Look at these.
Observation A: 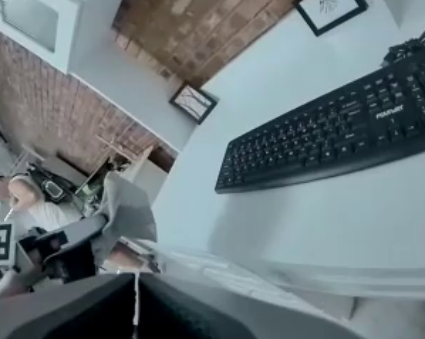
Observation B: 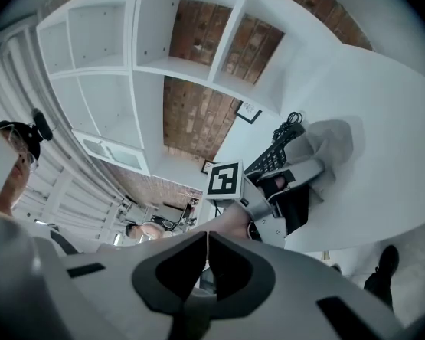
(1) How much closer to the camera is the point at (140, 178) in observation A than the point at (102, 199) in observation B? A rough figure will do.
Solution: 81 centimeters
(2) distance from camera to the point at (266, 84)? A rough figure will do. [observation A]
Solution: 61 centimeters
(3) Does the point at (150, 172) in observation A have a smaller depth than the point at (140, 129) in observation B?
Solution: no
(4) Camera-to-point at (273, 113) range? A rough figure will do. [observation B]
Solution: 33 centimeters
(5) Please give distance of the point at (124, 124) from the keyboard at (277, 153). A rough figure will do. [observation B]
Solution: 86 centimeters
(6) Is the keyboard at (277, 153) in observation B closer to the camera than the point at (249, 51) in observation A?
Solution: yes
